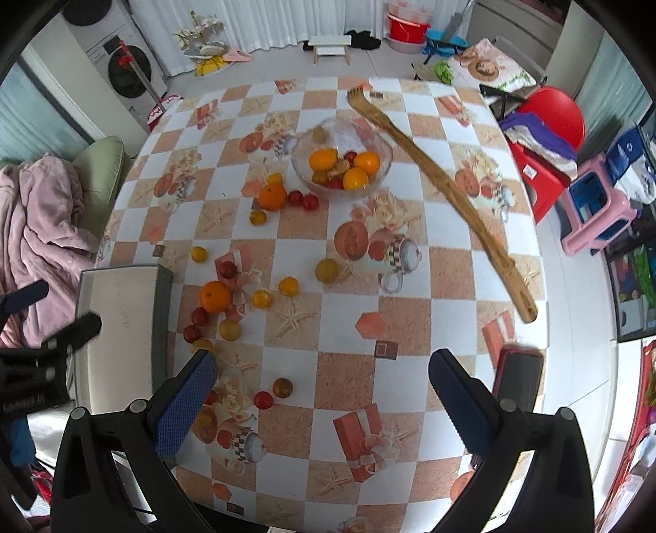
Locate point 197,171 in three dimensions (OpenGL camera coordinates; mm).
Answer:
(-210, 184, -363)

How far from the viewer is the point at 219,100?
0.42m

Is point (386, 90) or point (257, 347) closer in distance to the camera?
point (257, 347)

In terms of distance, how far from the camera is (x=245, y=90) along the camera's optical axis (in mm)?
416

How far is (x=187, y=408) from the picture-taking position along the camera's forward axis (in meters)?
0.08

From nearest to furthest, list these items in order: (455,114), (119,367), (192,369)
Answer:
(192,369) < (119,367) < (455,114)

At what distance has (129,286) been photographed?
0.31m

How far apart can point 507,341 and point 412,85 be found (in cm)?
49.0

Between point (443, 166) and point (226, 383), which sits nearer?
point (226, 383)

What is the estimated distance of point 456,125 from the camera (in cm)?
34.0

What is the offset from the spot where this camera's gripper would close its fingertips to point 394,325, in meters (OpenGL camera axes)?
(0.080, -0.015, -0.142)

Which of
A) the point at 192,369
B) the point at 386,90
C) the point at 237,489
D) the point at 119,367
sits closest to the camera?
the point at 192,369

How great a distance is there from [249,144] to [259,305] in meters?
0.27

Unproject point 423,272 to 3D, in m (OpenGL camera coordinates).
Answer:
(0.122, 0.010, -0.284)

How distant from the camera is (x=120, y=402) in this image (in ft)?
0.86

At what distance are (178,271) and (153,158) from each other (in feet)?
0.93

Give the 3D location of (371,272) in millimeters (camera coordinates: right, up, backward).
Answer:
(58, 9, -290)

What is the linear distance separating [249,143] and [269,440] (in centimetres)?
43.8

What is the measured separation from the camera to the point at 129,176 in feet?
1.24

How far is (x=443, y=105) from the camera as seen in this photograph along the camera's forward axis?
35.5 centimetres

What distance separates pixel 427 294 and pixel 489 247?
0.11 m

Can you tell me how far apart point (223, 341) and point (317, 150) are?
285 mm

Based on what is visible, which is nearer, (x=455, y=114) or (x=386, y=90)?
(x=455, y=114)

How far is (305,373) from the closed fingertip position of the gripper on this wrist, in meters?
0.15

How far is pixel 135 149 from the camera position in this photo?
1022 millimetres

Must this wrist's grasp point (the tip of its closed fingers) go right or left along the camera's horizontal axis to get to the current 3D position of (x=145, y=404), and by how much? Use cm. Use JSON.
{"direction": "left", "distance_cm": 6.1}

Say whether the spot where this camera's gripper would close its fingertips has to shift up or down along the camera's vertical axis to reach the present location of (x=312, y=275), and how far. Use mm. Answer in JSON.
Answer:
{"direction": "up", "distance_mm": 41}
